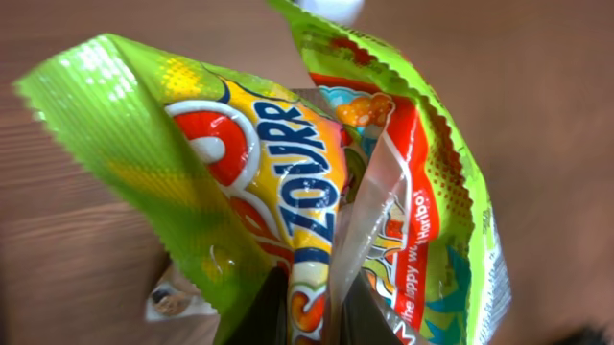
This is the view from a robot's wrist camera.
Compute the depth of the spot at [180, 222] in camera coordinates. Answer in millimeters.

Its depth is about 95 millimeters.

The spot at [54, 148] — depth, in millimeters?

That's 354 millimeters.

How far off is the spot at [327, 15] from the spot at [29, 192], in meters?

Best guess: 0.435 meters.

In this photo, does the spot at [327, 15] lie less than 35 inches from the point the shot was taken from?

yes

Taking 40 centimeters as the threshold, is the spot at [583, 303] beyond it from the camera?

yes

